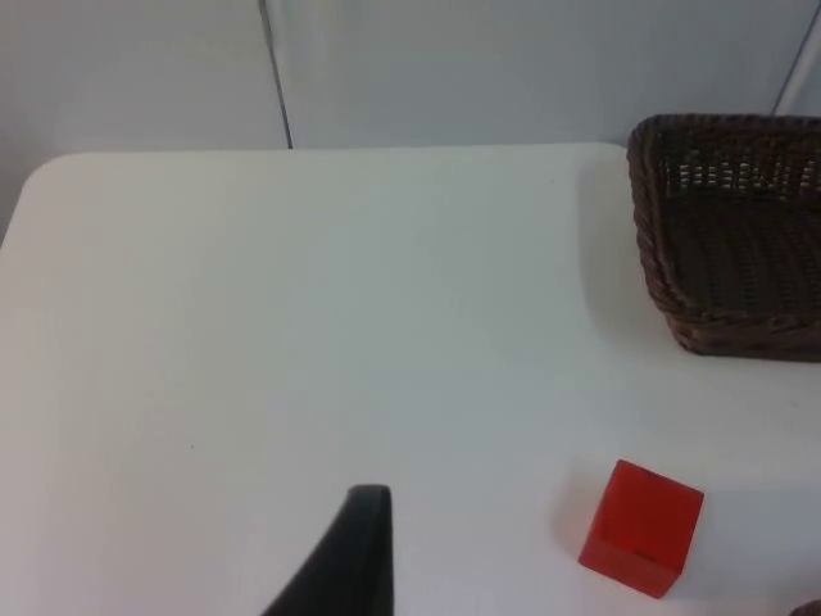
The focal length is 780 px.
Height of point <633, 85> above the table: 57 mm
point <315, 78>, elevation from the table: 71 mm
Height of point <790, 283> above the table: 16 mm
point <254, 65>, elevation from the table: 83 mm
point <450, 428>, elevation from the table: 0 mm
